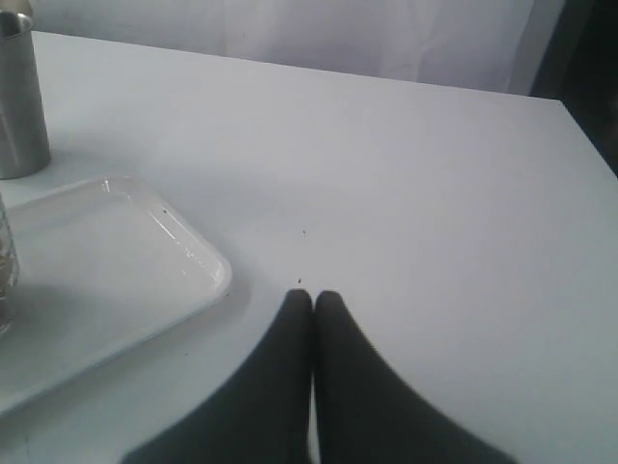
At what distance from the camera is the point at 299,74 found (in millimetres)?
714

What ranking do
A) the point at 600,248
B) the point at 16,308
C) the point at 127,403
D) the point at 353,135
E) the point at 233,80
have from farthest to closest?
the point at 233,80 > the point at 353,135 > the point at 600,248 > the point at 16,308 > the point at 127,403

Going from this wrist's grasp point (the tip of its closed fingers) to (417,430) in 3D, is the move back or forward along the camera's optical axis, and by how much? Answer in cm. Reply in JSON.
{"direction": "back", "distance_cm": 5.7}

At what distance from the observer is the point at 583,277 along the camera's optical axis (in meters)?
0.380

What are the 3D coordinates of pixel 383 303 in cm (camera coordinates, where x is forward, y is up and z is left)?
(33.7, -6.5, -5.4)

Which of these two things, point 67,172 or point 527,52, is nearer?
point 67,172

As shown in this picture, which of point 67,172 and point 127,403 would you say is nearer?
point 127,403

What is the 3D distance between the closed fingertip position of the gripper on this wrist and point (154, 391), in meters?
0.184

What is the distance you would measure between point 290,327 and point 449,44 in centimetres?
74.6

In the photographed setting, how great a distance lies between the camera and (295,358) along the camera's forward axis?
85 millimetres

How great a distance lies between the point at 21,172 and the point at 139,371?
0.809ft

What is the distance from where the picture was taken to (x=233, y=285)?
339mm

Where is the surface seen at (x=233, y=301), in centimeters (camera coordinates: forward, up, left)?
(32.7, -6.2, 5.1)

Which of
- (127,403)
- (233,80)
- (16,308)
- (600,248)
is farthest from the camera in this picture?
(233,80)

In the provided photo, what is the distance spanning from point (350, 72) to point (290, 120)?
0.265 m

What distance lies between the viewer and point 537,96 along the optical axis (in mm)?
779

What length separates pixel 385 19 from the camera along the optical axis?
741 mm

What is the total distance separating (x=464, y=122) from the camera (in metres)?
0.616

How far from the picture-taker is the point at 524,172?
51.8cm

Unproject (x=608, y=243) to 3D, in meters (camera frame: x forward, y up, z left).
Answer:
(0.423, -0.028, -0.265)

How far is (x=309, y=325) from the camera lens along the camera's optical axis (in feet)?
0.320

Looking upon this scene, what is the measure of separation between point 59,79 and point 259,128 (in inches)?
10.82

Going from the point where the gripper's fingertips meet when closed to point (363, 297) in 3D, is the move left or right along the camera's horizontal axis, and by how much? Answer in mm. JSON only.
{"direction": "right", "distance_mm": 38}

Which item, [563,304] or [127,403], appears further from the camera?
[563,304]

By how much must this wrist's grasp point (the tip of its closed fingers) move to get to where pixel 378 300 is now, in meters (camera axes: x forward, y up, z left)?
(0.219, -0.030, -0.049)

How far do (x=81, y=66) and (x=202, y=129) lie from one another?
25.2cm

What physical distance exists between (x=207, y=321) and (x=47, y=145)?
264 millimetres
